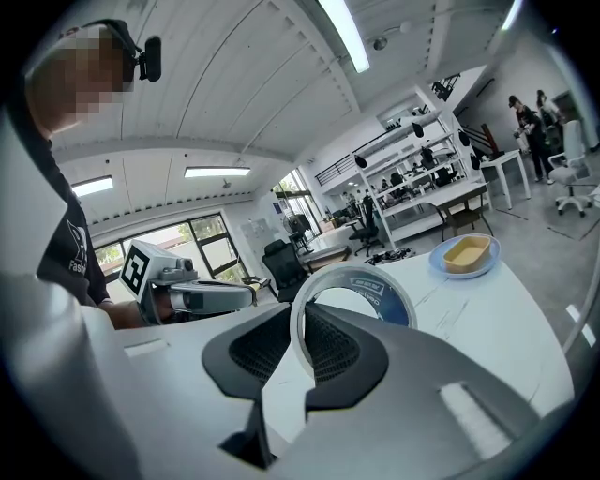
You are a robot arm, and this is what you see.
I want the one farther from the camera, the spot at (x=219, y=250) or the roll seen at (x=384, y=305). Reply in plain English.
Answer:
the spot at (x=219, y=250)
Which of the spot at (x=203, y=305) and the spot at (x=278, y=124) is at the front, depth-wise? Reply in plain English.
Answer:
It's the spot at (x=203, y=305).
Do you think the spot at (x=295, y=179) or the spot at (x=366, y=253) is closer to the camera? Reply in plain English.
Answer:
Looks like the spot at (x=366, y=253).
